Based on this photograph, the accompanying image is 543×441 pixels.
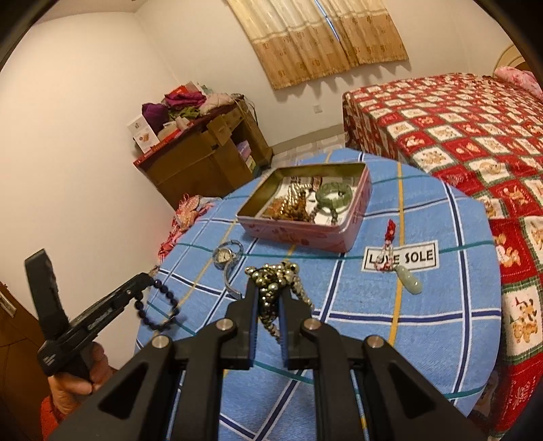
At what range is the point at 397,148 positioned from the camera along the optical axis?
17.17 inches

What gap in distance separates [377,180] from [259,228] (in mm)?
221

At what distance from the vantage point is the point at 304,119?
78.78 inches

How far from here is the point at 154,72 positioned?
1408 millimetres

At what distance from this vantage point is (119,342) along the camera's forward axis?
851mm

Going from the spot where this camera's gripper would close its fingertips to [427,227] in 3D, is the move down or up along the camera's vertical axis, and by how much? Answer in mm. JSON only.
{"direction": "up", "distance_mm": 41}

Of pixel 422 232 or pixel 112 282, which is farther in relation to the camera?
pixel 112 282

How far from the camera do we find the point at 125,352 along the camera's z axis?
33.78 inches

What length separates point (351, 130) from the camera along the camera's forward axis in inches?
49.87

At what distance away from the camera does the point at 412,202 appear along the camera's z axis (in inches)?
9.55

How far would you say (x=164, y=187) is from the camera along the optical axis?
139.6 cm

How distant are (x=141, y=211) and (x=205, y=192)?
47.7 cm

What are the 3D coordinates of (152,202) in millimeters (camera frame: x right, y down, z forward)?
(-824, -215, 1350)

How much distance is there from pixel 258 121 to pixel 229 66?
2.360 feet

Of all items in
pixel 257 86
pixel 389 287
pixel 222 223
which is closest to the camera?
pixel 389 287

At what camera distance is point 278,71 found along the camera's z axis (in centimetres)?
159.1

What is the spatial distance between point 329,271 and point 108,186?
1360 millimetres

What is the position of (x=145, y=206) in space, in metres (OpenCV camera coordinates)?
(-0.845, -0.175, 1.290)

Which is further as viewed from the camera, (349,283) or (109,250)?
(109,250)

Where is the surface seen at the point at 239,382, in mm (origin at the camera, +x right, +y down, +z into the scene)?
(-28, 166, 184)

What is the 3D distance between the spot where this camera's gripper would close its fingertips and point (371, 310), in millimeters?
133

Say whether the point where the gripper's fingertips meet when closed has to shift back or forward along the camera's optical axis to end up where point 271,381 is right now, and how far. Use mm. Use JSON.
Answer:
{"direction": "forward", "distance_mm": 43}

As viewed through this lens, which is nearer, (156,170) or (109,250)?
(109,250)

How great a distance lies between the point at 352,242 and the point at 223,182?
117.0cm

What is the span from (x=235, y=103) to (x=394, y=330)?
6.338 feet

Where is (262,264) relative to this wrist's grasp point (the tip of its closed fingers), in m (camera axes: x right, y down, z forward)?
(-0.006, 0.014, 0.187)

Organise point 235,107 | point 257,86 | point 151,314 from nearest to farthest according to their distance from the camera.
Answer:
1. point 151,314
2. point 235,107
3. point 257,86
